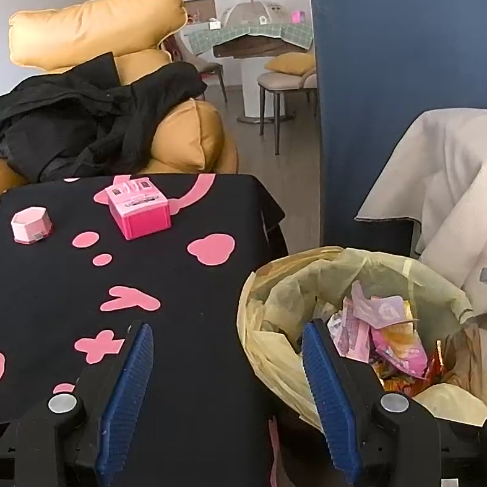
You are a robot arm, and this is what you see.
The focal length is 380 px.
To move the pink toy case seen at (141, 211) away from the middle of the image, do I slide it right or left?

left

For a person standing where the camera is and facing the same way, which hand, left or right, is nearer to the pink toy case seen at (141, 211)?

left

